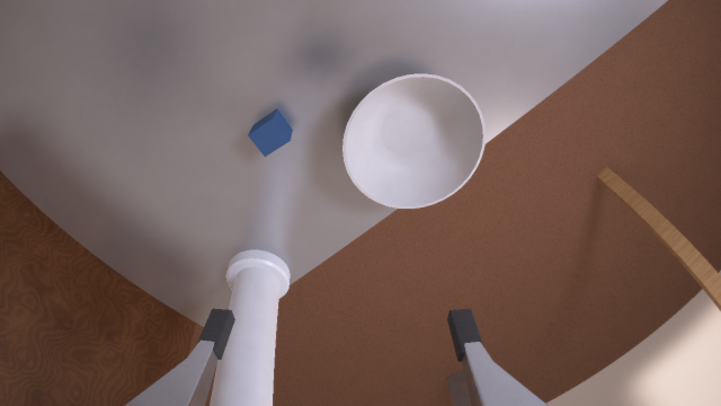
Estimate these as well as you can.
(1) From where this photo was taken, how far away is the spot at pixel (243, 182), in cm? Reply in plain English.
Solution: Somewhere near 37.3 cm.
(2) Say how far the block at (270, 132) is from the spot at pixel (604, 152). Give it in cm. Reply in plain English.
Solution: 152.7 cm or so.
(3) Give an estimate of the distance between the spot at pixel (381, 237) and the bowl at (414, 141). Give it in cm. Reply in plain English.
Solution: That's roughly 101.9 cm.
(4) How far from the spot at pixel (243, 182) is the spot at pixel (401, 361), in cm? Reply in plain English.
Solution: Best guess: 194.2 cm.
